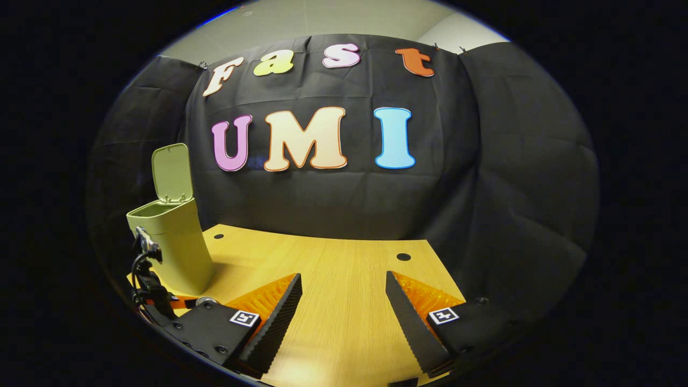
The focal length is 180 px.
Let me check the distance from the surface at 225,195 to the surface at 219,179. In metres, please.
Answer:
0.106
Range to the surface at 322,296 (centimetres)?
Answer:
38.4
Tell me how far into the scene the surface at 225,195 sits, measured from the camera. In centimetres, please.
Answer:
73.2
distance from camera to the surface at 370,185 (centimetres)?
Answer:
66.3
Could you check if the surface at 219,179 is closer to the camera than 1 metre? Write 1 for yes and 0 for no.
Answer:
1
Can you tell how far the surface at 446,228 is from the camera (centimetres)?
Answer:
67.7
